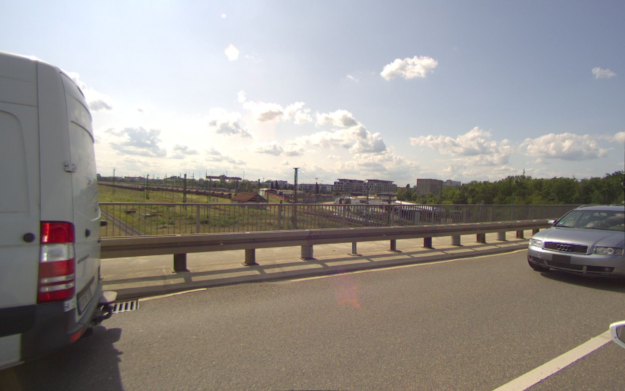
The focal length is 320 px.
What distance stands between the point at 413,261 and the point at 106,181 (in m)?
6.68

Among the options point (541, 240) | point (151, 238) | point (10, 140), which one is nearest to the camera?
point (10, 140)

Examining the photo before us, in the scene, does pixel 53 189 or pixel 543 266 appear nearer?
pixel 53 189

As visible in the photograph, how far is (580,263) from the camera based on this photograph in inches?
236

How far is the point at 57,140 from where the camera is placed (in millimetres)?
2420

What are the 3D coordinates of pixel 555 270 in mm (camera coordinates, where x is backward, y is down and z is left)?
(-6876, 1497, -5168)

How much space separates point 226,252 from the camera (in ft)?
24.0

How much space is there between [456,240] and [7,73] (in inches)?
401

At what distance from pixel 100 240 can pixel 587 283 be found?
7.69 meters

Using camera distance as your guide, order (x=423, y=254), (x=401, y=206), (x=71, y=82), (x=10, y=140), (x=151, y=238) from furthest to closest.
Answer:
(x=401, y=206), (x=423, y=254), (x=151, y=238), (x=71, y=82), (x=10, y=140)

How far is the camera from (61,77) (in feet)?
8.17

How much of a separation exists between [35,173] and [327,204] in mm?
8619

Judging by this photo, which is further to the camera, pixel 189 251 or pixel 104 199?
pixel 189 251

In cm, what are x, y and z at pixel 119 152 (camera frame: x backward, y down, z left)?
(-265, -36, 161)

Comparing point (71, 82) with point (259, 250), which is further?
point (259, 250)

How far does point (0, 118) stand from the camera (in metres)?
2.27

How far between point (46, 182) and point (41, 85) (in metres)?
0.71

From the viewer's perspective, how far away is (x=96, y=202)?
250 centimetres

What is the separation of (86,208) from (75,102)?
0.80 meters

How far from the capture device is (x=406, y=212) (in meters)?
12.7

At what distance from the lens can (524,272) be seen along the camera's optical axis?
672 cm

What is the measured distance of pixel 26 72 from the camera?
238 centimetres

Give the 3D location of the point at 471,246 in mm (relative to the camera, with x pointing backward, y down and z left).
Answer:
(-9624, 1405, -4689)
